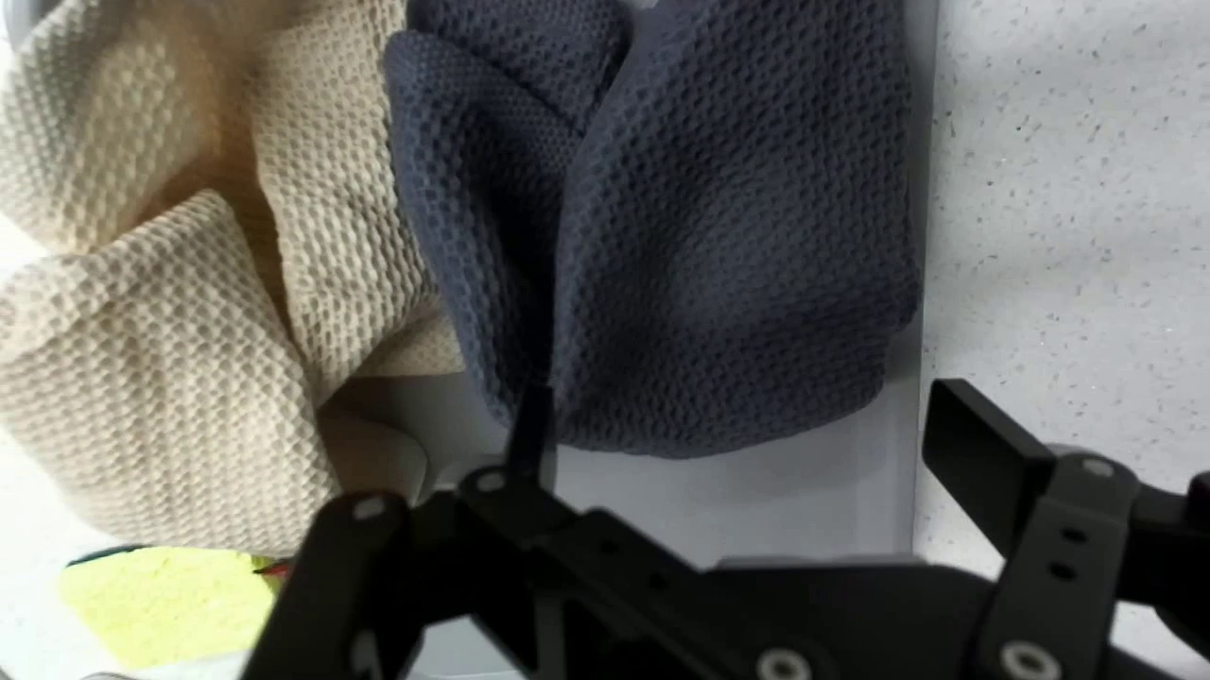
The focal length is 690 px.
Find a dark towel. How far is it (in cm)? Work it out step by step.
Position in the image: (669, 251)
Edges: (413, 228), (908, 228)
Span in pixels = 908 − 413 = 495 px
True span ≈ 15.3 cm
Distance from the camera = focal length × true span ÷ span in pixels = 690 × 15.3 ÷ 495 = 21.3 cm
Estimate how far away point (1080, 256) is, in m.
0.27
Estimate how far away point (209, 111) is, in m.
0.21
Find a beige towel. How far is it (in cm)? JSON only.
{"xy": [229, 289], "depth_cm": 20.6}
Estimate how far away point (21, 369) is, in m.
0.19
